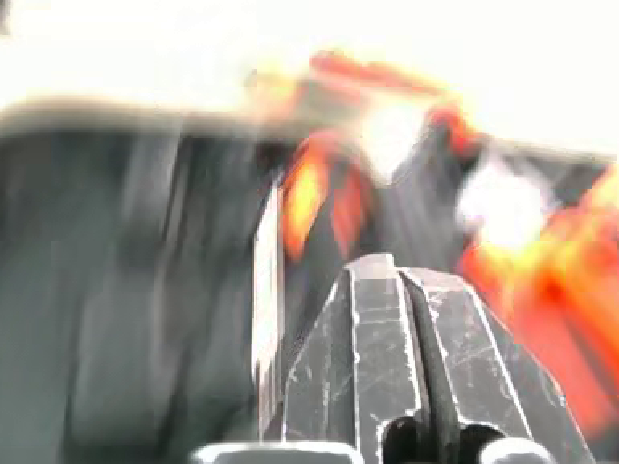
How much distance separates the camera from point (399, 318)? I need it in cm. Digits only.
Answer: 7.5
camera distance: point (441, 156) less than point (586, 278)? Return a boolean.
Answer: False
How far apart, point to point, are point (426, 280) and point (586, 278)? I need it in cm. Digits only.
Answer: 12.6
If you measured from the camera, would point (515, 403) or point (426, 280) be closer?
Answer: point (515, 403)
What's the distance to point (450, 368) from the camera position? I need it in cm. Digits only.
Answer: 6.7
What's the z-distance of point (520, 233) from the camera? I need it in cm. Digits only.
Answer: 20.5
